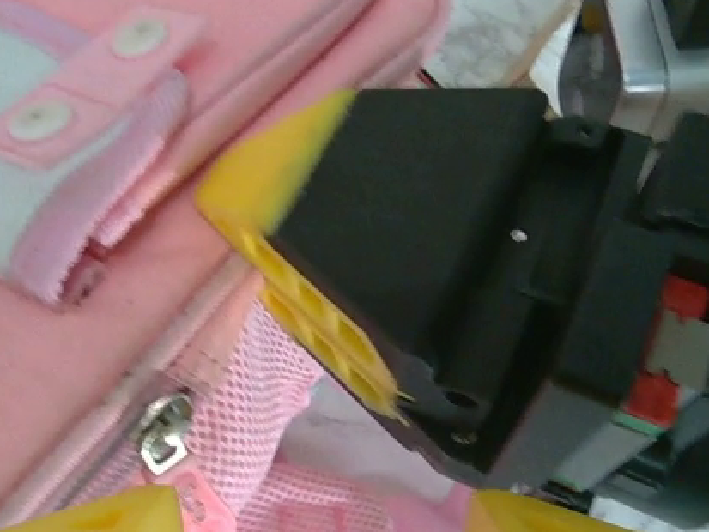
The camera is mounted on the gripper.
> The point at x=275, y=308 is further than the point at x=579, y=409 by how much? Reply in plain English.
Seen from the camera, the point at x=275, y=308 lies further off than the point at x=579, y=409 by about 6.2 centimeters.
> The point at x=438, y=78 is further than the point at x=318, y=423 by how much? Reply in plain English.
Seen from the camera, the point at x=438, y=78 lies further off than the point at x=318, y=423 by about 13.2 centimeters.
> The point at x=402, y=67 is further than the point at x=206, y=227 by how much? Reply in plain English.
Seen from the camera, the point at x=402, y=67 lies further off than the point at x=206, y=227 by about 4.4 centimeters.
